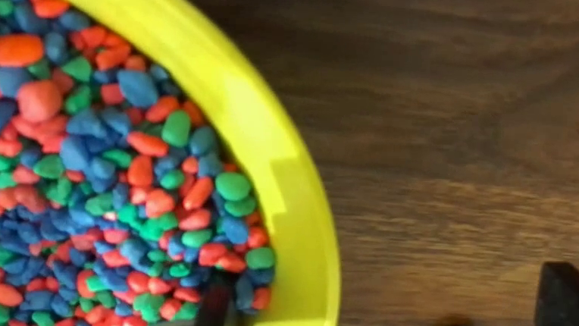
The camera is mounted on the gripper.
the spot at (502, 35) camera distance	18.2 cm
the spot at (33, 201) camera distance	15.2 cm
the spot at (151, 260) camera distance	16.1 cm
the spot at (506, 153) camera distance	20.2 cm
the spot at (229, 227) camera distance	15.3 cm
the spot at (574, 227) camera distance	22.4 cm
